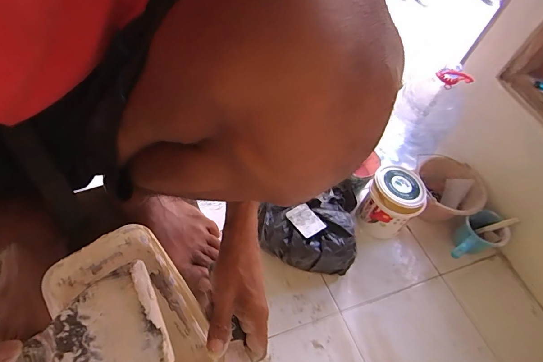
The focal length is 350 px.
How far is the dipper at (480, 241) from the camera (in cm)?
123.9
